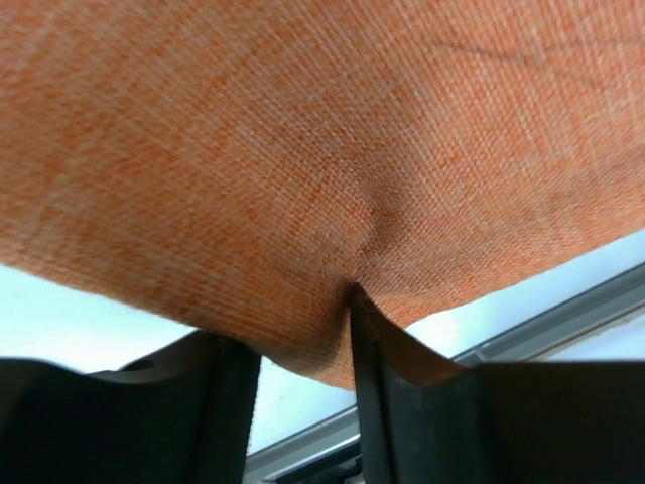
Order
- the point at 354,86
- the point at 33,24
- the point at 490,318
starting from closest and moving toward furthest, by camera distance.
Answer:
1. the point at 33,24
2. the point at 354,86
3. the point at 490,318

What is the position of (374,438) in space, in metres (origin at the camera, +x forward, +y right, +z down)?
(0.073, 0.010, 0.036)

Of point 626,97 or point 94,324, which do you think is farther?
point 94,324

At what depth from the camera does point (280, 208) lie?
10.4 cm

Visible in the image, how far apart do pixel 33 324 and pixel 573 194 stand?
7.36 inches

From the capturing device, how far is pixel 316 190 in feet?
0.35

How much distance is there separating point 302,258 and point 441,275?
2.20 inches

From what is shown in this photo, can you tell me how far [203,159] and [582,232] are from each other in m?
0.13

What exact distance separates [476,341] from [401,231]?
13.1 cm

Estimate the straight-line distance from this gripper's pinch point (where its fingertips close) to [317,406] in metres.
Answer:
0.12

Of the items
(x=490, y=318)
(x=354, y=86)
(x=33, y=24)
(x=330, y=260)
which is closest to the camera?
(x=33, y=24)

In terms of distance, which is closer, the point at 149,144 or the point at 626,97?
the point at 149,144

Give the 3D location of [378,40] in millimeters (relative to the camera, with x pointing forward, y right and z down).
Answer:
(88, 13, -46)

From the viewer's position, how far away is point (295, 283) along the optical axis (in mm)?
118

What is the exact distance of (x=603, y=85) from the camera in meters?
0.10

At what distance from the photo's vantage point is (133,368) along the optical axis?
0.07m

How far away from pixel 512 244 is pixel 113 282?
125 millimetres

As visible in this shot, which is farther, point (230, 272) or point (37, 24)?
point (230, 272)

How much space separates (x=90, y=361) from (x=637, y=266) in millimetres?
265

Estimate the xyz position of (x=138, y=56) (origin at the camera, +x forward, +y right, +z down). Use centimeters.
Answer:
(7.4, -3.5, -3.6)

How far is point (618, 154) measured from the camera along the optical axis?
0.12m

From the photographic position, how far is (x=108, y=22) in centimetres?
7.0

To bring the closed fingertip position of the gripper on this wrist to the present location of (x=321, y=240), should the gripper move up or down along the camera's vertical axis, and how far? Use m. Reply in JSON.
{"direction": "up", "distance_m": 0.018}

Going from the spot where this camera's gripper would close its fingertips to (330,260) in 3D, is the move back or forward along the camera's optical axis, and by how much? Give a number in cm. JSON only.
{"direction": "back", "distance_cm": 2.6}

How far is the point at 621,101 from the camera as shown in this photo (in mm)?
109

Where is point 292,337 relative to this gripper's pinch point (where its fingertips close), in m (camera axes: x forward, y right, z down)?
(-0.026, -0.003, 0.012)

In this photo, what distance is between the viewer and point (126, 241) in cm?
8.8
